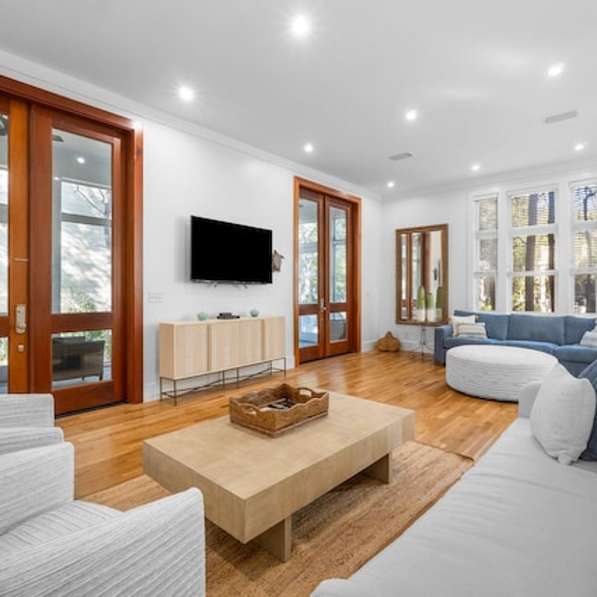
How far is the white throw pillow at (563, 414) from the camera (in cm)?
151.4
